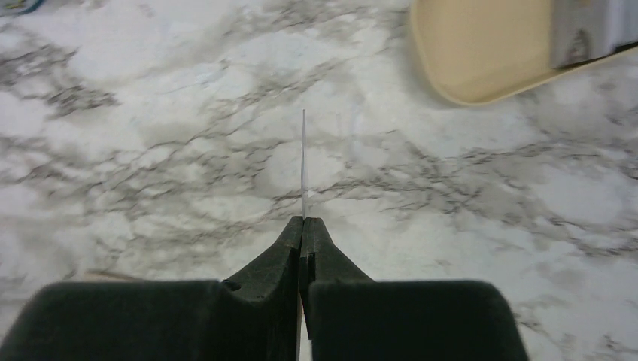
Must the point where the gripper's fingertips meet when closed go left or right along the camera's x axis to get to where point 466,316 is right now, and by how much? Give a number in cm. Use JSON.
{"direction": "right", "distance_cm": 2.1}

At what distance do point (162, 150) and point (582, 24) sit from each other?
13.47 inches

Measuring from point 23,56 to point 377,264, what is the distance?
367 millimetres

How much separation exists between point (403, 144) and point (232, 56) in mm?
164

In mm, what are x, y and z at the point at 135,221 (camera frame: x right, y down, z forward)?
(-178, 37, 309)

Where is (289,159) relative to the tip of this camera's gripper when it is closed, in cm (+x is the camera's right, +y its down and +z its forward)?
(-2.2, -3.9, 13.9)

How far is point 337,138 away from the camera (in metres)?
0.282

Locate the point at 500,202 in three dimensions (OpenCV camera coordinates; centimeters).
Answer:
(15.7, 1.7, 28.3)

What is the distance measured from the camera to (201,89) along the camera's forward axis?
0.924 feet

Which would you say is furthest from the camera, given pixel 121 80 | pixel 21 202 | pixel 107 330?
pixel 21 202

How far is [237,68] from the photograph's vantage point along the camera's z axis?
0.907 ft

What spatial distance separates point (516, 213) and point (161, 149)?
1.055 feet

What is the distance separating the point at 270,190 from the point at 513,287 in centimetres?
24.0

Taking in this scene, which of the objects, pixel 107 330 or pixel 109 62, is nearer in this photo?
pixel 107 330

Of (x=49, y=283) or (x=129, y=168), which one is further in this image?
(x=49, y=283)

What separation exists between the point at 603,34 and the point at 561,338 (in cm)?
26.4

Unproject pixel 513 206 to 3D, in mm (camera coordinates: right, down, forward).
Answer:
(168, 21, 283)

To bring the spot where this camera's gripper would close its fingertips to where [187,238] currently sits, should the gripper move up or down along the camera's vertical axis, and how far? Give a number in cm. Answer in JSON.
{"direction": "down", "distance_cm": 3.4}

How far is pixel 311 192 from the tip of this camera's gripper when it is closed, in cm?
14.4

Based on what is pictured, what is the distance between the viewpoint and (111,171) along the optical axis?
0.988ft

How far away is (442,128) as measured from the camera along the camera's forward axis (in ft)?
0.902

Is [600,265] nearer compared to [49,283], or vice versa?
[600,265]

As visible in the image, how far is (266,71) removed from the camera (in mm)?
276

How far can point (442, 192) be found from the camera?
28.5 cm

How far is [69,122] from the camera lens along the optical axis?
0.968ft

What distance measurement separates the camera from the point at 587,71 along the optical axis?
259mm

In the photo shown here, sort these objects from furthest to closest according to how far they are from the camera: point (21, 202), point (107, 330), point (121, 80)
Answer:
point (21, 202)
point (121, 80)
point (107, 330)
